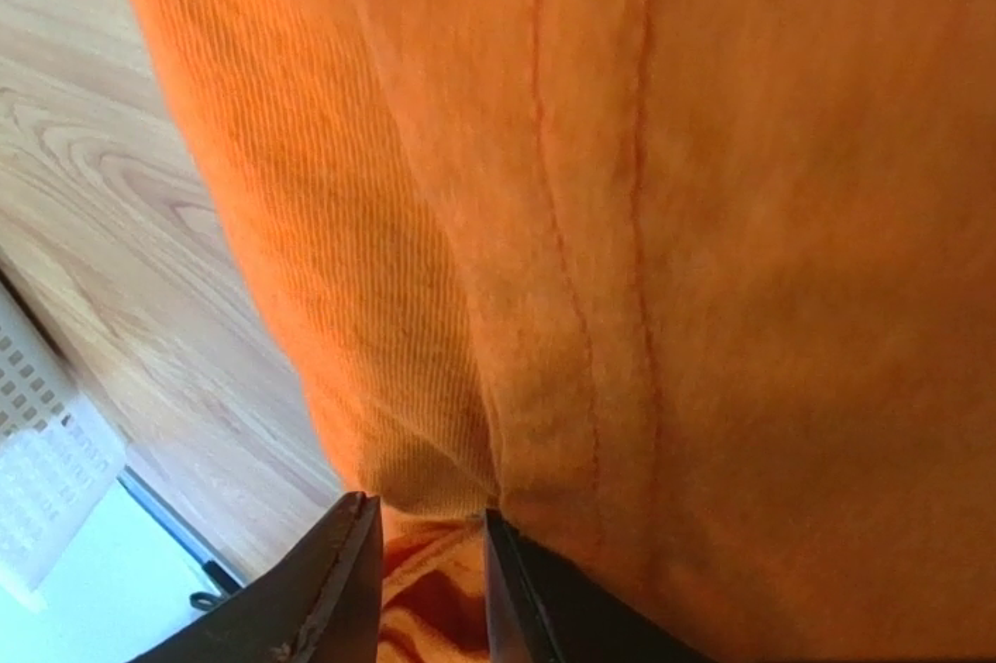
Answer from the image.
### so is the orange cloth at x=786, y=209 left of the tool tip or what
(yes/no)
no

